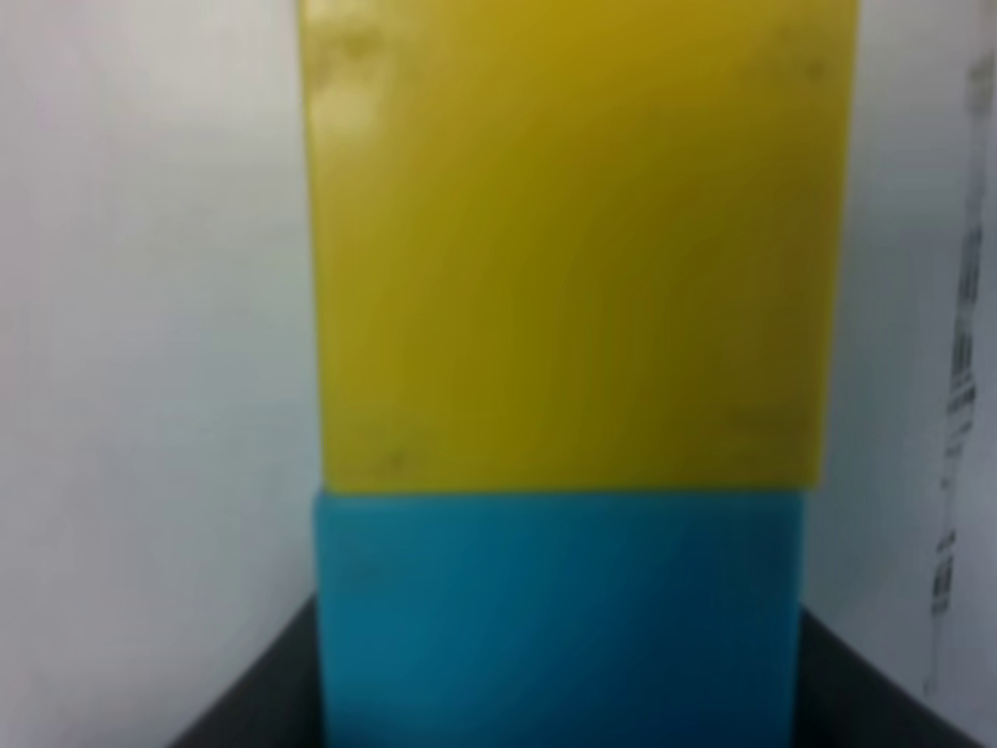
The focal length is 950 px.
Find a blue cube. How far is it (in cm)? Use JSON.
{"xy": [563, 614], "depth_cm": 8.8}
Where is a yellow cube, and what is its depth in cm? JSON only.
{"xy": [569, 232], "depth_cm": 8.1}
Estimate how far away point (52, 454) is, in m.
0.109
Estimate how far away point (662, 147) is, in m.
0.079
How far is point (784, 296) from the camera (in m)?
0.081
